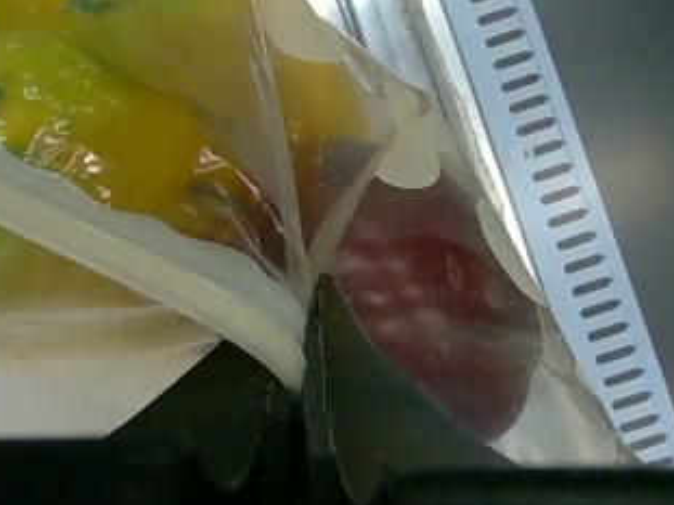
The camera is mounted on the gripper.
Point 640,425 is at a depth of 40.0 centimetres.
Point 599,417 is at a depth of 39.8 centimetres.
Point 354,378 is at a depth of 9.8 centimetres.
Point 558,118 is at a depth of 39.4 centimetres.
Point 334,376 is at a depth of 9.9 centimetres.
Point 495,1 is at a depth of 39.1 centimetres.
